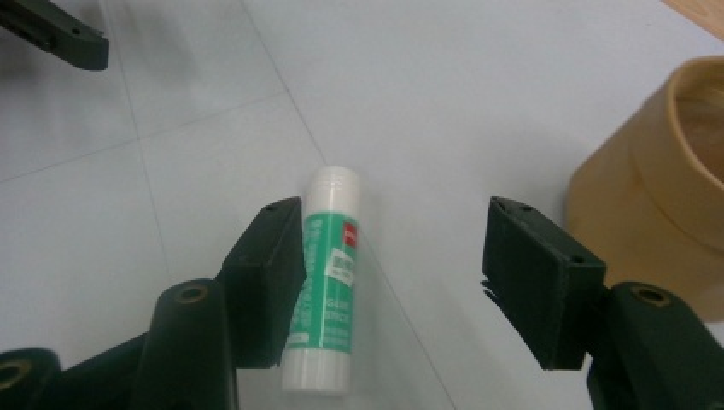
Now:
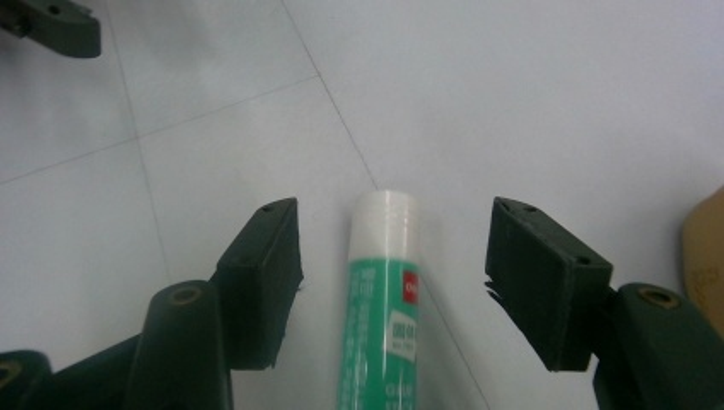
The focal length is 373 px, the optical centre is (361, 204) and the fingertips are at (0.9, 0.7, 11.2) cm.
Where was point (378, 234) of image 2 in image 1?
[324, 196]
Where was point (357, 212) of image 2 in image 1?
[311, 184]
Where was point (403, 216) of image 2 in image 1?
[347, 184]
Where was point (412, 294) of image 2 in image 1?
[352, 240]
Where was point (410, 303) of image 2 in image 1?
[349, 245]
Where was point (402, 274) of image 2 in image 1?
[343, 225]
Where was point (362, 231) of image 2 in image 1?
[314, 196]
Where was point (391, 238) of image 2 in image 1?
[335, 199]
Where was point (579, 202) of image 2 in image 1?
[490, 179]
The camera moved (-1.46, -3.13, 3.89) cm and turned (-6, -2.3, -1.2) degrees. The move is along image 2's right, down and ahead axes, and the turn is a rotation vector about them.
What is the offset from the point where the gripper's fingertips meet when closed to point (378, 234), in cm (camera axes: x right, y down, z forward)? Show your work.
Match in image 1: (324, 196)
Lens distortion: small
Without the rotation = (324, 196) rotated by (6, 2.3, 1.2) degrees = (339, 156)
Disparity in y = 156 - 234 = -78 px
Pixels from centre = 156 - 204 = -48 px
Depth = (focal length * move down - pixels from centre * move ahead) / disparity = (373 * (-3.13) - (-48) * 3.89) / (-78) = (-1167.49 - (-186.72)) / (-78) = -980.77 / (-78) = 12.6 cm
Right of the camera = (x - centre x) * depth / focal length = (378 - 361) * 12.6 / 373 = 0.6 cm
Down from the camera = (y - centre y) * depth / focal length = (234 - 204) * 12.6 / 373 = 1.0 cm
From the fingertips = (right, down, depth) - fingertips = (0.6, 1.0, 12.6) - (0.9, 0.7, 11.2) = (-0.3, 0.3, 1.4) cm
Between the fingers? maybe
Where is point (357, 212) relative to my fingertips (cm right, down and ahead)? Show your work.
Match in image 1: (311, 184)
Lens distortion: small
Without the rotation = (311, 184) rotated by (6, 2.3, 1.2) degrees = (327, 144)
Disparity in y = 144 - 212 = -68 px
Pixels from centre = 144 - 204 = -60 px
Depth = (focal length * move down - pixels from centre * move ahead) / disparity = (373 * (-3.13) - (-60) * 3.89) / (-68) = (-1167.49 - (-233.4)) / (-68) = -934.09 / (-68) = 13.7 cm
Right of the camera = (x - centre x) * depth / focal length = (357 - 361) * 13.7 / 373 = -0.1 cm
Down from the camera = (y - centre y) * depth / focal length = (212 - 204) * 13.7 / 373 = 0.3 cm
From the fingertips = (right, down, depth) - fingertips = (-0.1, 0.3, 13.7) - (0.9, 0.7, 11.2) = (-1.0, -0.4, 2.5) cm
Between the fingers? no
